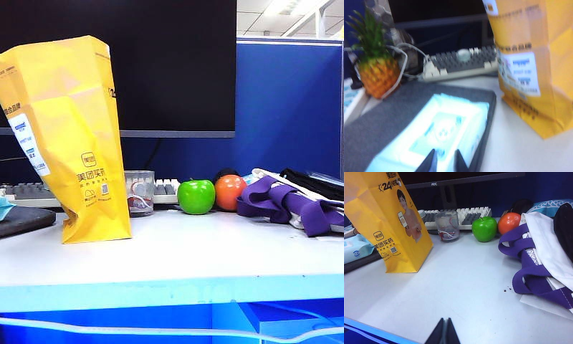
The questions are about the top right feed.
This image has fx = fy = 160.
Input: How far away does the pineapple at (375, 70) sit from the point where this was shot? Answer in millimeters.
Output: 418
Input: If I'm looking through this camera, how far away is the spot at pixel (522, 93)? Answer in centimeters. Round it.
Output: 29
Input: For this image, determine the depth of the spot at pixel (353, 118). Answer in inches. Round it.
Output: 15
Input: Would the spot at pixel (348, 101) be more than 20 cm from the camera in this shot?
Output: Yes.
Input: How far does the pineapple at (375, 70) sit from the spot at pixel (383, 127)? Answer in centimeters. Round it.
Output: 16
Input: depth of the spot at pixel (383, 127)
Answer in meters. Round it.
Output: 0.33
